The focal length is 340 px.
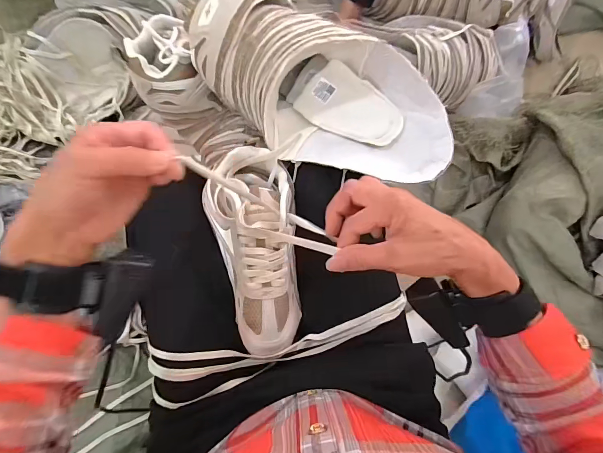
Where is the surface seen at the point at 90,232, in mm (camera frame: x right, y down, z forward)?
(-160, 5, 262)

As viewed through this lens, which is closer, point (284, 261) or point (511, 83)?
point (284, 261)

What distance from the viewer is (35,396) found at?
0.234m

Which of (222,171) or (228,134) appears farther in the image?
(228,134)

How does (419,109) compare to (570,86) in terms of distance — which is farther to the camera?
(570,86)

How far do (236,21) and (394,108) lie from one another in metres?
0.220

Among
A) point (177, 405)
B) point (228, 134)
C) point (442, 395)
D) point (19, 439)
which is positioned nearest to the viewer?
point (19, 439)

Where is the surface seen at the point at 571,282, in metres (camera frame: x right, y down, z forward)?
(0.490, 0.102, 0.612)

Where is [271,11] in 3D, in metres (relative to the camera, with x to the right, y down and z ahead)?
(-0.039, -0.272, 0.450)

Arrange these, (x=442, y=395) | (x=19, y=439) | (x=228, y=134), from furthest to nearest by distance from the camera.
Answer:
(x=442, y=395) → (x=228, y=134) → (x=19, y=439)

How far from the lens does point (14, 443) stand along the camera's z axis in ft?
0.730

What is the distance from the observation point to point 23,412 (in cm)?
22.8

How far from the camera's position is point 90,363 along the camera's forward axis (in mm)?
274

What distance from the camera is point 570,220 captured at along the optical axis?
606 millimetres

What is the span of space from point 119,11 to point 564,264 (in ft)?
3.066

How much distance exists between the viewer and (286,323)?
41.0 cm

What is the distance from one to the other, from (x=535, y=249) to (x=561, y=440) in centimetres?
45.1

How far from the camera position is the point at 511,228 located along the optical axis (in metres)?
0.627

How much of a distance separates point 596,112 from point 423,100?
58.8 cm

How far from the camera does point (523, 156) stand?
760 mm

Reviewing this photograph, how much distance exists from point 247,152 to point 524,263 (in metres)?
0.541

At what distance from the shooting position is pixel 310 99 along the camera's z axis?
17.77 inches

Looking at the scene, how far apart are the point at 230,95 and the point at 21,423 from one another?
0.400 m
